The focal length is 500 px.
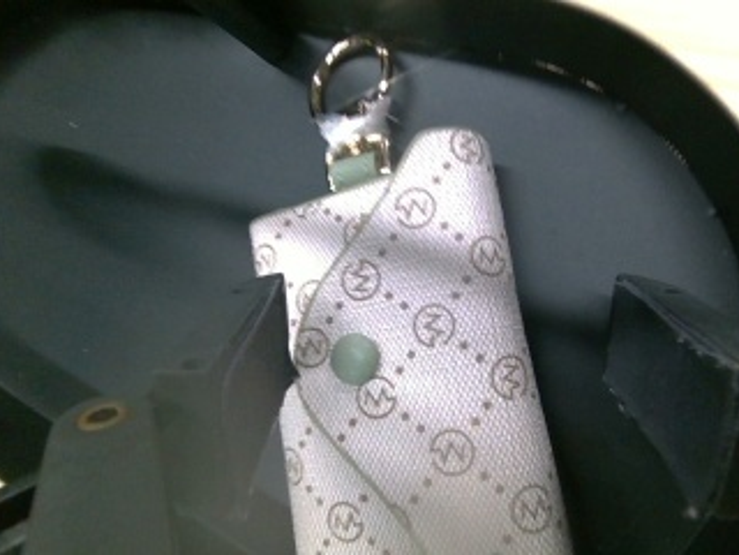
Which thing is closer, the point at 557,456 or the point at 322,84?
the point at 557,456

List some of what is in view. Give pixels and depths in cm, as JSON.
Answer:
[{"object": "patterned pouch", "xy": [423, 357], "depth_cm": 10.1}]

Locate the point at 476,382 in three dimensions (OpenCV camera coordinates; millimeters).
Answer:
(21, 21, 97)

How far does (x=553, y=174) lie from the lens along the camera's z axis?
0.116 m

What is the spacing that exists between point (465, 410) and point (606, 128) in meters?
0.072

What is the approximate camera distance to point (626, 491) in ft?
0.345

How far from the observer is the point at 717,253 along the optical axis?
101mm

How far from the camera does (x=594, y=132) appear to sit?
113 mm

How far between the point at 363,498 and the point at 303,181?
0.280ft

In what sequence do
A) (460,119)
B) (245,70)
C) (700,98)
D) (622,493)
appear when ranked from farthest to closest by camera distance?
(245,70)
(460,119)
(622,493)
(700,98)

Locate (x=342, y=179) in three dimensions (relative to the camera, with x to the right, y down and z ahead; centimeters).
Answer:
(-0.6, -2.5, 12.7)

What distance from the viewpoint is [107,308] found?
0.172m

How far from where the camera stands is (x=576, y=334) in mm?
111

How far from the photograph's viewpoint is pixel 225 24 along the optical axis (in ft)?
0.452

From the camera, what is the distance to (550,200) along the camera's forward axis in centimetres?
11.6

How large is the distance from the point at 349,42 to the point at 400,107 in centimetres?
2.5

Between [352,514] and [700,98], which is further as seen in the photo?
[352,514]

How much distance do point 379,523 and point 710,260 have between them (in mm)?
89
